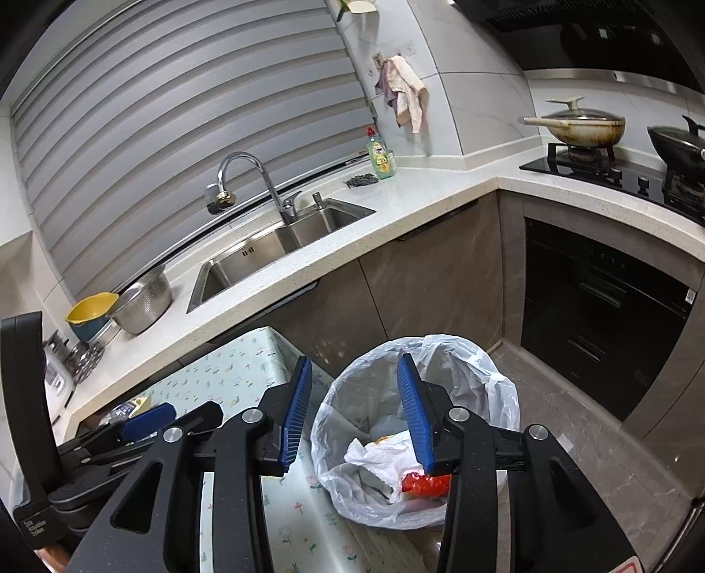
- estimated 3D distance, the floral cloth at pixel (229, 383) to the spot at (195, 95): 106.7 centimetres
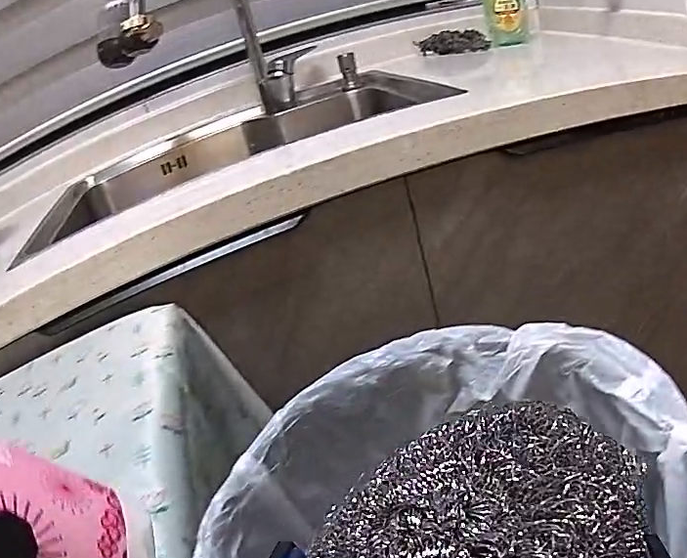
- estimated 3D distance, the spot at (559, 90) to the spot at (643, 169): 15.9 centimetres
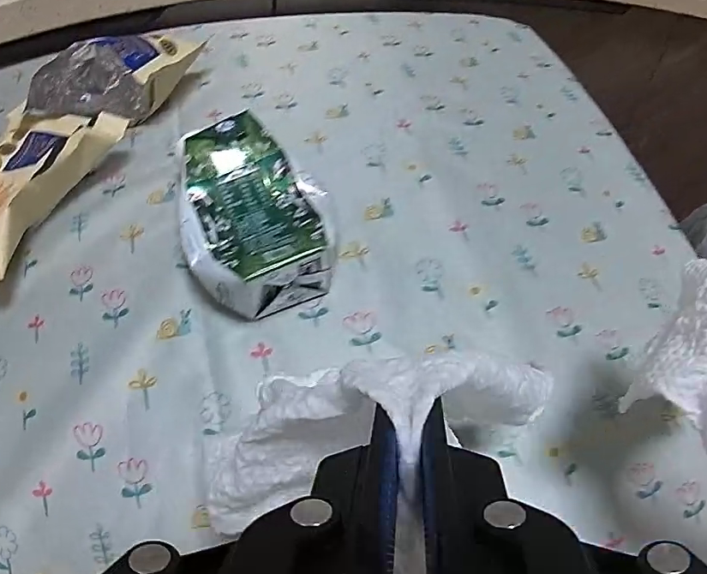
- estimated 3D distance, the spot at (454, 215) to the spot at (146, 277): 18.4 centimetres
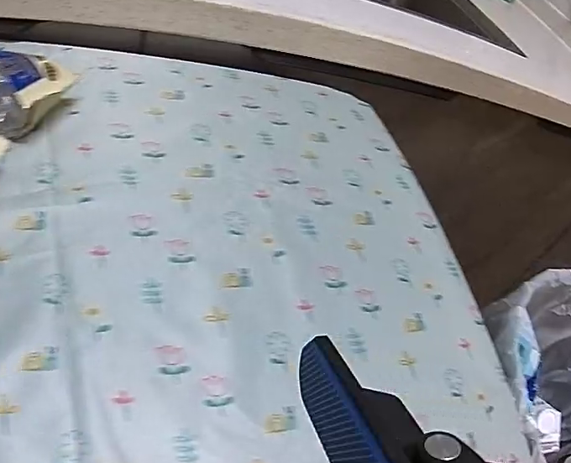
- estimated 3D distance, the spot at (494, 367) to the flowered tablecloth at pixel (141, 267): 27.7 centimetres
